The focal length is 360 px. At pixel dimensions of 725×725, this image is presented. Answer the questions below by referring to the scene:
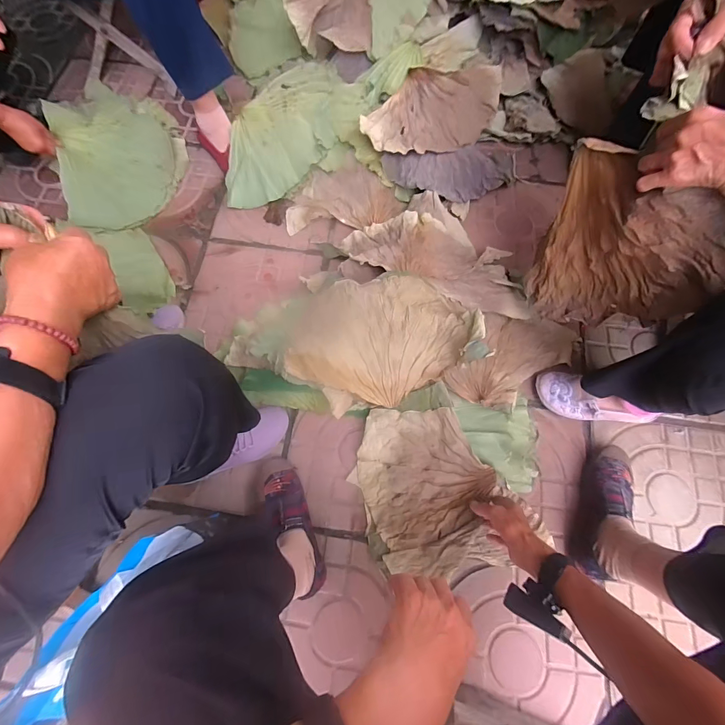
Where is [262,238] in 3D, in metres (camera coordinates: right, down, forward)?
(-0.251, -0.312, 0.895)

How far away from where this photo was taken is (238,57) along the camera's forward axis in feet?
3.470

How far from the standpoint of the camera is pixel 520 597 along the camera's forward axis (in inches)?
16.87

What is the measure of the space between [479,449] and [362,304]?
36.1 centimetres

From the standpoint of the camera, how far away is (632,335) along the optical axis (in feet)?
2.630

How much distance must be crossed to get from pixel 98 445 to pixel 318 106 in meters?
0.996

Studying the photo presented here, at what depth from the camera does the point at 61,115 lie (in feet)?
2.857

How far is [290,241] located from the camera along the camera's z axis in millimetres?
890

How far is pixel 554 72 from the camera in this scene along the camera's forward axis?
2.987ft

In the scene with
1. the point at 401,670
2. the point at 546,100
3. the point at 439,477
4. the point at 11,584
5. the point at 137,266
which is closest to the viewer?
the point at 401,670

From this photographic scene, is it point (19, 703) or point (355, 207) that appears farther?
point (355, 207)

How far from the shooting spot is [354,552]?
0.669 metres

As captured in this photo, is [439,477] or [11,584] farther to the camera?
[439,477]

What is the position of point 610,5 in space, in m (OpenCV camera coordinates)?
(0.574, -0.827, 0.826)

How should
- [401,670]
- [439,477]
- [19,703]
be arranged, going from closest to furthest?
[401,670]
[19,703]
[439,477]

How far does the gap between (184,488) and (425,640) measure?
58.2 centimetres

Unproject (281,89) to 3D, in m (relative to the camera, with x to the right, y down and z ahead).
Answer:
(-0.214, -0.724, 0.945)

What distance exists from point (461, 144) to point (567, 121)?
1.077 ft

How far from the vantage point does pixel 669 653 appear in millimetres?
307

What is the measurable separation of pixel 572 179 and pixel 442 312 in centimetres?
29.1

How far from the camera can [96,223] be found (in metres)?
0.852

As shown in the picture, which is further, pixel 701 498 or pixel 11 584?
pixel 701 498

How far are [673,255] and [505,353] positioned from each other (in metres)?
0.343
